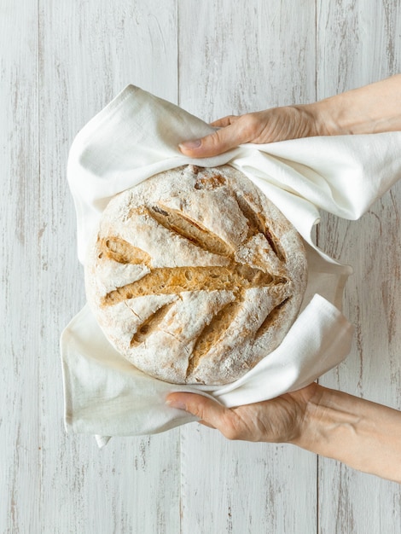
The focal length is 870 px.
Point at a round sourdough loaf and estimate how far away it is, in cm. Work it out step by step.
Position in the image: (194, 275)
Edge pixels: (95, 235), (295, 316)
Size in the image = √((295 − 95)² + (316 − 235)²) = 216 px
Physical size ≈ 21.0 cm
Depth = focal length × physical size / size in the image = 870 × 21.0 / 216 = 84.6 cm
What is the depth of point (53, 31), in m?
1.055
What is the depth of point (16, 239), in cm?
105.8
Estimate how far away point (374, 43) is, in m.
1.040
